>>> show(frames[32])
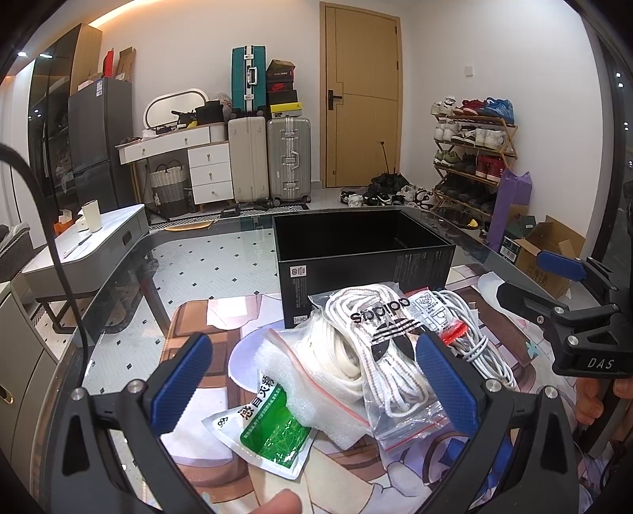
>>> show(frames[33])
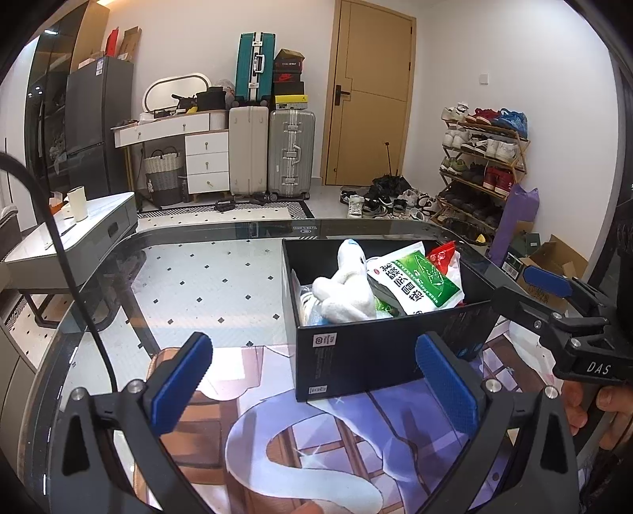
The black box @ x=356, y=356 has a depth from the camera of 139 mm.
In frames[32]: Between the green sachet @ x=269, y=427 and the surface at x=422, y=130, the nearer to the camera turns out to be the green sachet @ x=269, y=427.
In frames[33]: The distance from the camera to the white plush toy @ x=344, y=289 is 152 mm.
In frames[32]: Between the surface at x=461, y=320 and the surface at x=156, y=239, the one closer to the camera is the surface at x=461, y=320.
